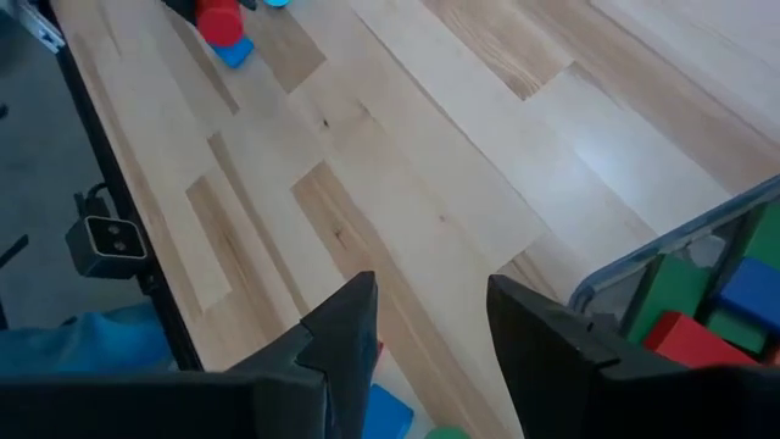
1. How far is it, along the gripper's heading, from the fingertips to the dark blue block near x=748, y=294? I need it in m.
Around 0.066m to go.
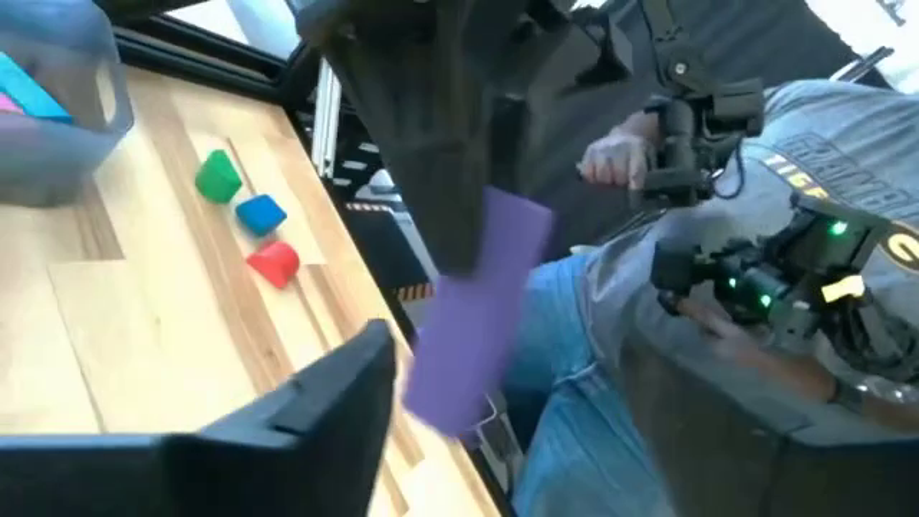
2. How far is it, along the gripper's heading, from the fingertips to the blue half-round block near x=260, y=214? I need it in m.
Around 0.305m to go.
